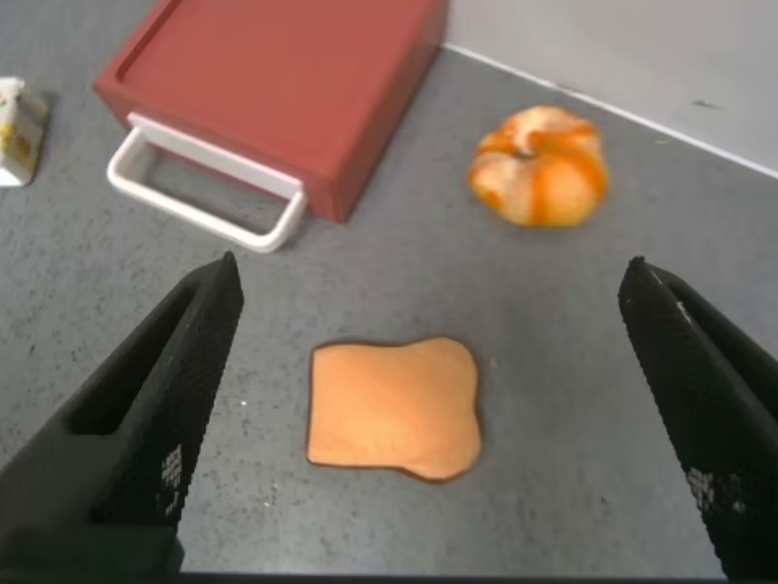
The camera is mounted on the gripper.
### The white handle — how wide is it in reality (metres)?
0.057 metres

